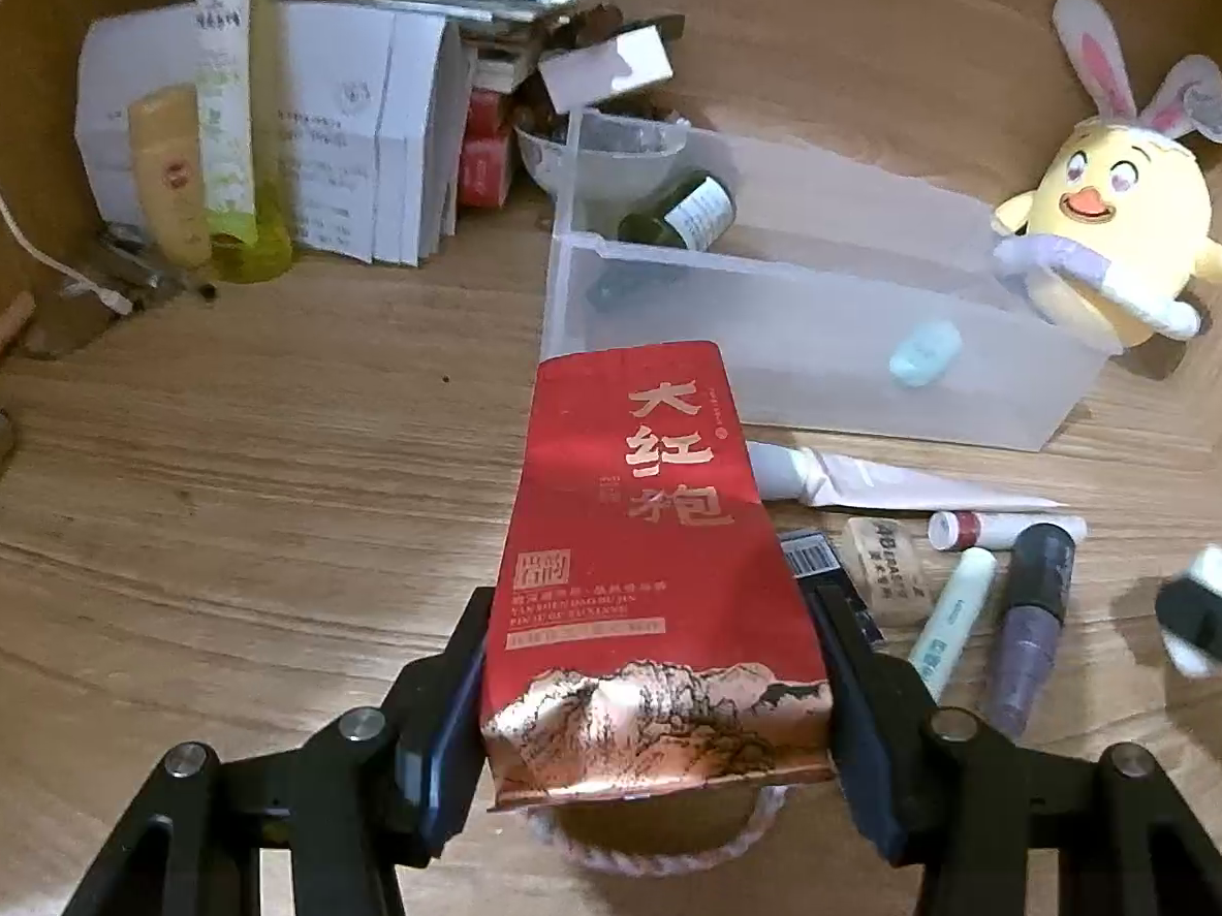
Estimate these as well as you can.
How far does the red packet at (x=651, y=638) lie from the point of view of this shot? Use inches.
4 inches.

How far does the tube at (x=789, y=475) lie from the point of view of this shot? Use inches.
9 inches.

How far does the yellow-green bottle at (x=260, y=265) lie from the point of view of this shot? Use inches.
11 inches.

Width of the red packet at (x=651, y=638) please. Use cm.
Roughly 5 centimetres.

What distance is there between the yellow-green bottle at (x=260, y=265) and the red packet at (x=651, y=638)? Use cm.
Just about 29 centimetres.

